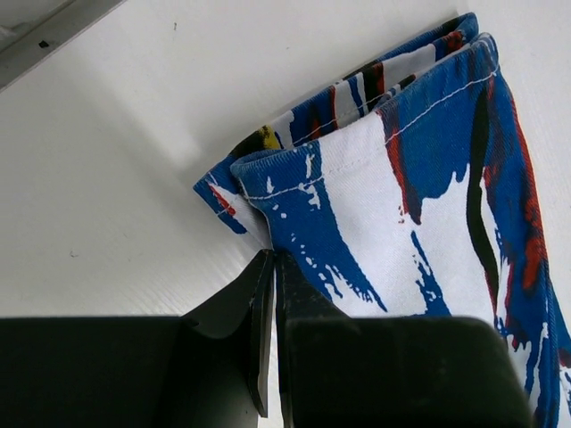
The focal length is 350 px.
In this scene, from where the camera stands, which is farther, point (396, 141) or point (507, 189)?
point (507, 189)

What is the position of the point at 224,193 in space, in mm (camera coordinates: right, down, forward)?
(-26, -10, 143)

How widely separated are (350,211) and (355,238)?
0.045ft

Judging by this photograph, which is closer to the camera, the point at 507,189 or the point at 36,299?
the point at 36,299

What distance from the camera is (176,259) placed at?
0.530 ft

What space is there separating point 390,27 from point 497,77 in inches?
2.33

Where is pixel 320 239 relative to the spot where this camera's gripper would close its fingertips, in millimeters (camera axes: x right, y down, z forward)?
(20, -7, 3)

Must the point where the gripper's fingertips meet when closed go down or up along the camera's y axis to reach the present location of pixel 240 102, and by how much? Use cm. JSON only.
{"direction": "up", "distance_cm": 6.7}

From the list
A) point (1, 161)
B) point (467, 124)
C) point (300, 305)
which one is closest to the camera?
point (300, 305)

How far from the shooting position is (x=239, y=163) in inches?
5.50

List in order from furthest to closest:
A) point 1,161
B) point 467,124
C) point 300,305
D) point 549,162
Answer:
1. point 549,162
2. point 467,124
3. point 1,161
4. point 300,305

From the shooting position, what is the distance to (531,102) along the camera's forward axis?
0.189 metres

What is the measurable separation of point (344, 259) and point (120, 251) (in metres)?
0.101

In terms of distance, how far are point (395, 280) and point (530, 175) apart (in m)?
0.096

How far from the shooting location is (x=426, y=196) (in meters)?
0.172

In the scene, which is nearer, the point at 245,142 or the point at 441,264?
the point at 245,142

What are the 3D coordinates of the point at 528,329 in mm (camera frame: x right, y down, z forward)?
(152, 70, 218)

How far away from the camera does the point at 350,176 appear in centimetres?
15.0

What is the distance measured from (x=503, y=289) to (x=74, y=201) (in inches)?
9.11

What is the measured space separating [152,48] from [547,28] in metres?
0.196

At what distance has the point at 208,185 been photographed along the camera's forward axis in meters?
0.143

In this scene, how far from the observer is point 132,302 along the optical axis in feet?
0.530

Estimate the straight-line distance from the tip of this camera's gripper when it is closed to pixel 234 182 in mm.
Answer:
36

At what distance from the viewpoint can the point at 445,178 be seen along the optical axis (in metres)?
0.173

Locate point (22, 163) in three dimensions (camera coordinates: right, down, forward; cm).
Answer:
(-10.5, -2.2, 13.7)

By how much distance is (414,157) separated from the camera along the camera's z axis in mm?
162

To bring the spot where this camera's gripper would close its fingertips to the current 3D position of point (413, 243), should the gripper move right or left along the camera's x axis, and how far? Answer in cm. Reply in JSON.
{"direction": "right", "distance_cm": 6.9}
